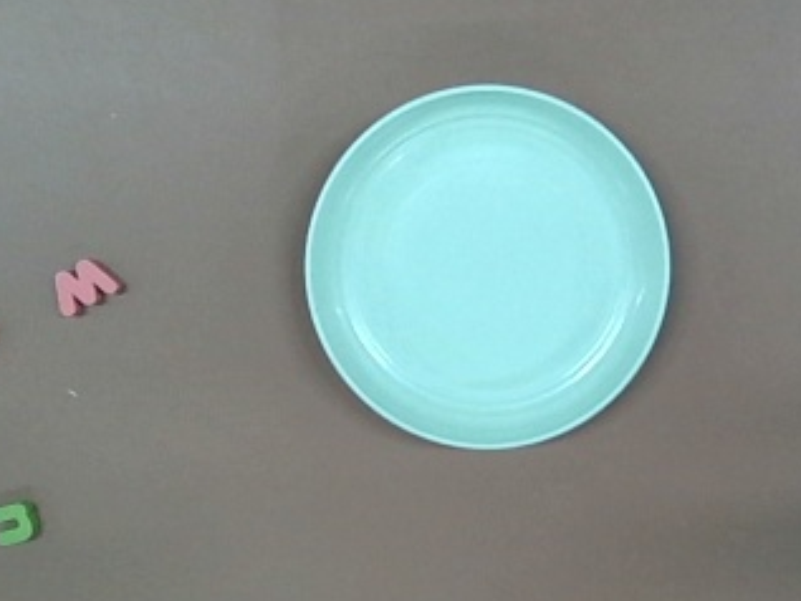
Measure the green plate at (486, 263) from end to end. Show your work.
Real span ≈ 20.0 cm
Endpoints: (304, 268), (670, 268)
Apparent span = 670 − 304 = 366 px
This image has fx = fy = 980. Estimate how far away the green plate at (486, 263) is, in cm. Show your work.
Distance = focal length × real span ÷ apparent span = 980 × 20.0 ÷ 366 = 53.6 cm
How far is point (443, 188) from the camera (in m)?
0.546
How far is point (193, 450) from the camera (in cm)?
57.4
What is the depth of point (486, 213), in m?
0.549
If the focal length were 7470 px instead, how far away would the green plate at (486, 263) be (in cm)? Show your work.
Distance = focal length × real span ÷ apparent span = 7470 × 20.0 ÷ 366 = 408.2 cm
